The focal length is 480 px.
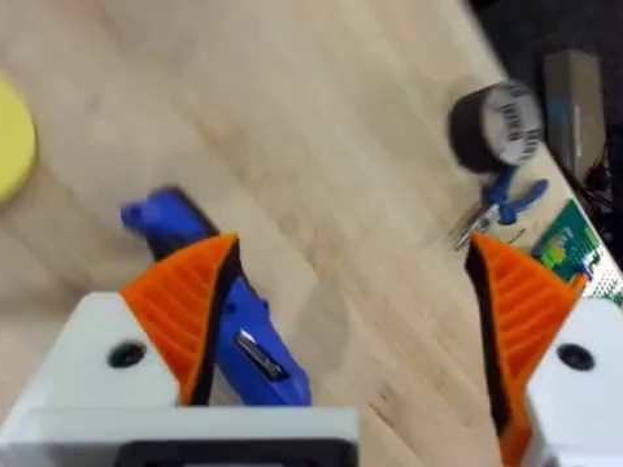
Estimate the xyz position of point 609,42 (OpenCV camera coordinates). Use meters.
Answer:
(1.389, -0.895, 2.119)

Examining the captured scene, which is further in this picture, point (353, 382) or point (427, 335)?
point (427, 335)

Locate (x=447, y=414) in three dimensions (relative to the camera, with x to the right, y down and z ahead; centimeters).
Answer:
(13.2, 17.6, 45.5)

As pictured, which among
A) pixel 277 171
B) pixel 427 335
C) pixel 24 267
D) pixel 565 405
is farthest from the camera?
pixel 427 335

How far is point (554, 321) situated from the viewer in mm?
132

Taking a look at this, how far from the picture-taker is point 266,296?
0.38 meters

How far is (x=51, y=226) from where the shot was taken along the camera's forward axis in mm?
317

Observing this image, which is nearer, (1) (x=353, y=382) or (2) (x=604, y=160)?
(1) (x=353, y=382)

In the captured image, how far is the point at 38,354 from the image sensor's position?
0.31 m

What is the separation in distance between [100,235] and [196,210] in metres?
0.07

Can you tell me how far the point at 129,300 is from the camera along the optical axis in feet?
0.47

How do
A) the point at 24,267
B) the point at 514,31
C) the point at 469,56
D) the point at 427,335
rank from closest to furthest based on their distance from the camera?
the point at 24,267 → the point at 427,335 → the point at 469,56 → the point at 514,31

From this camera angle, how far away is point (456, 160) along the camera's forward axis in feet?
1.56

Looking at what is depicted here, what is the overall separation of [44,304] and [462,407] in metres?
0.38

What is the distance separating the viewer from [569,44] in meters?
1.98

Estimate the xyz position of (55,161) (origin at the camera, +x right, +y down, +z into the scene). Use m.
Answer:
(-0.166, -0.047, 0.318)

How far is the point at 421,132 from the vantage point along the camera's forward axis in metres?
0.46

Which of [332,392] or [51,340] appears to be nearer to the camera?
[51,340]

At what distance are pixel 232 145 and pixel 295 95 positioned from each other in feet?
0.23

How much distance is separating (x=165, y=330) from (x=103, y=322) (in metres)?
0.02

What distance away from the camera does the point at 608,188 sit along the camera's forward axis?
189.6cm

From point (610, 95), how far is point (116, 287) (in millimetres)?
2422

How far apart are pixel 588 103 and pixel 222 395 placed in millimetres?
2015
